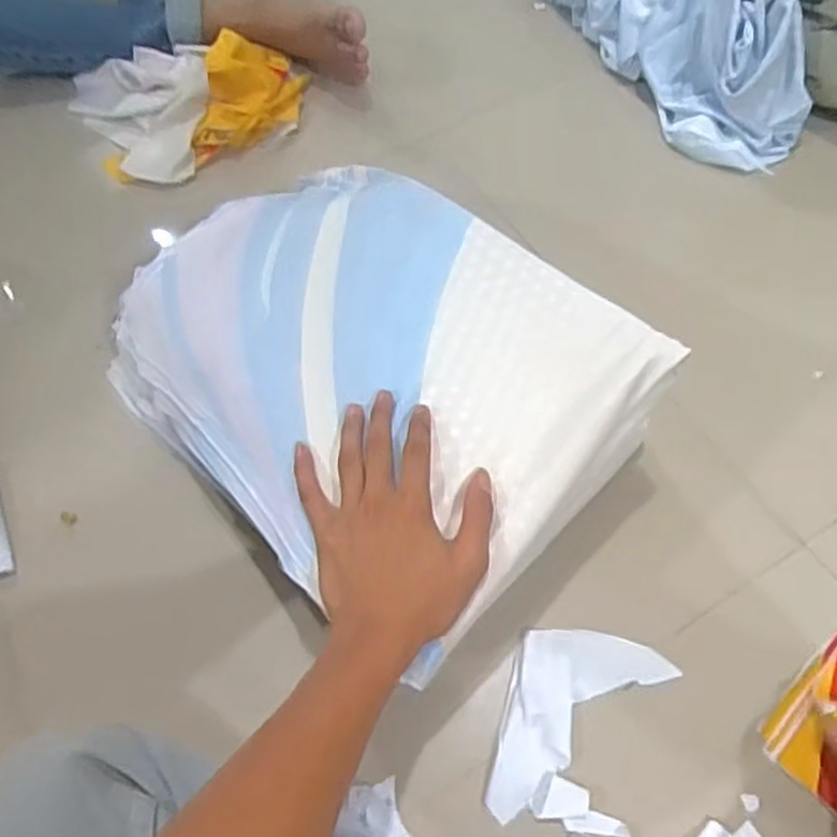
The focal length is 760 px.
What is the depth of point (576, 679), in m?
0.571
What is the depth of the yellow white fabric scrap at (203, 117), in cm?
90.6
